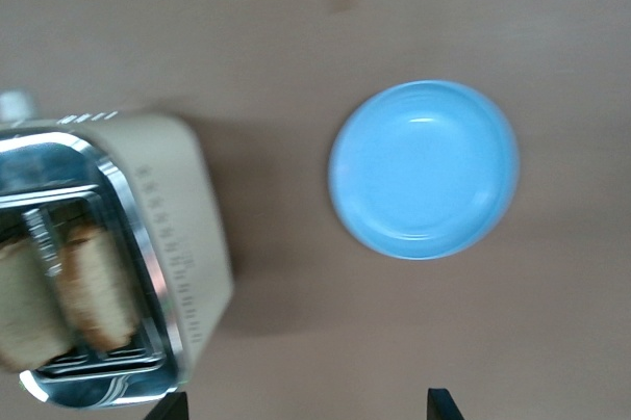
Hooking the toaster and towing it rightward across the picture would take it which way, toward the centre or away from the centre?
Answer:
Toward the centre
When the gripper slides sideways to push the toaster, which side of the gripper trails, left or right, from the camera's view?
Answer:
Right
Turning the image 90 degrees counterclockwise, in which half would the blue plate at (424, 164) land, bottom or top?
Answer:
Top
